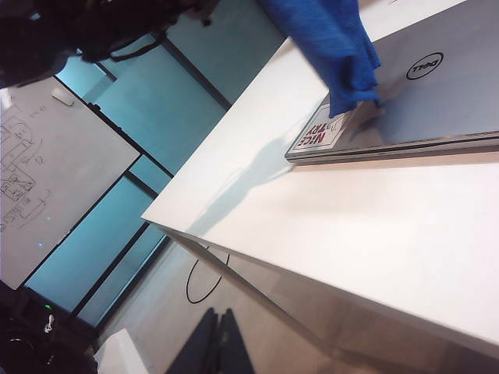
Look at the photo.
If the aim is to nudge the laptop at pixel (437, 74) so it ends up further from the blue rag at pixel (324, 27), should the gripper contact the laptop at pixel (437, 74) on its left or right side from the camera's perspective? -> left
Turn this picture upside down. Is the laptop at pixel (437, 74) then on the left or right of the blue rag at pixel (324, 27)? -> left
